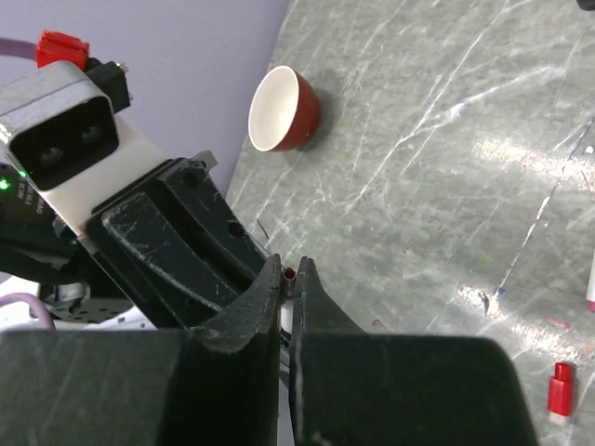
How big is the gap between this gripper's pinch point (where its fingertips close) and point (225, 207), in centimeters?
5.6

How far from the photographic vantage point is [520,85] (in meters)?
0.311

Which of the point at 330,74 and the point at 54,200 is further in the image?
the point at 330,74

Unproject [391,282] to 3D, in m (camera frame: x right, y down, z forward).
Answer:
(0.093, 0.064, 0.387)

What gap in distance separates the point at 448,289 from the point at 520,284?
62 mm

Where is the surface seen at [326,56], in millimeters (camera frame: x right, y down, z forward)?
(32, -235, 519)

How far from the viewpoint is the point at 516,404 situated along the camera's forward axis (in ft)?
0.100

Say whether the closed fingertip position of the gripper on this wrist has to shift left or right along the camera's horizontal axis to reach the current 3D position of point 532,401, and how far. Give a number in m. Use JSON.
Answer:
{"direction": "right", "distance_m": 0.025}

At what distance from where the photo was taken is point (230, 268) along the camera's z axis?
175 millimetres

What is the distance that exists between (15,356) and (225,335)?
0.043 m

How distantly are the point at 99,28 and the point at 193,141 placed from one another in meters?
0.215

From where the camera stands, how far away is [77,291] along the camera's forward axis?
0.265m

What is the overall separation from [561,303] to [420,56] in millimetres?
279

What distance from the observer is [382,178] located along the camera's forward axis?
0.415 meters

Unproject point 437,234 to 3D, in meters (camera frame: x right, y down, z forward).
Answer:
(0.129, 0.013, 0.353)

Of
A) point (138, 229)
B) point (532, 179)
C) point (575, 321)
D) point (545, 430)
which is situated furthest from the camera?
point (532, 179)

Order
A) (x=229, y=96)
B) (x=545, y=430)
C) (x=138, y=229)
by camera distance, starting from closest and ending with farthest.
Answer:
(x=545, y=430) < (x=138, y=229) < (x=229, y=96)

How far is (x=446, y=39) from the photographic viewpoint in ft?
1.222

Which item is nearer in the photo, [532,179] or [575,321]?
[575,321]

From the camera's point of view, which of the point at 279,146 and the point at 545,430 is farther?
the point at 279,146

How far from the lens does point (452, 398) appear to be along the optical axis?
0.101 ft

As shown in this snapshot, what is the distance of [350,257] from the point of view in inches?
17.14

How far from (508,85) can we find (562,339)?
214 millimetres

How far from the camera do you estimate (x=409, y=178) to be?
386 millimetres

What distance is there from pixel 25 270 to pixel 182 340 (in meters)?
0.242

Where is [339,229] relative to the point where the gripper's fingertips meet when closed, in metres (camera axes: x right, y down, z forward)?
(0.049, -0.008, 0.306)

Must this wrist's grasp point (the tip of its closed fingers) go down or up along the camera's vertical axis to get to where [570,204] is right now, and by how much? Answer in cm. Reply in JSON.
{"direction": "up", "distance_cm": 3.1}
